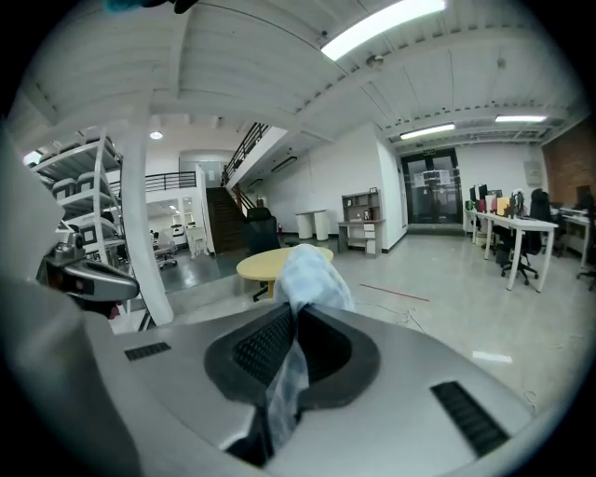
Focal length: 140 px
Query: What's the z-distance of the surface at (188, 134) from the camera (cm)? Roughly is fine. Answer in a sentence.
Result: That's 488cm.
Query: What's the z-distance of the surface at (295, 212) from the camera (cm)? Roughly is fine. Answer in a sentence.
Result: That's 455cm.
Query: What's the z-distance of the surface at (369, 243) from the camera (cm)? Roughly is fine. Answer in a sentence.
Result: That's 254cm.
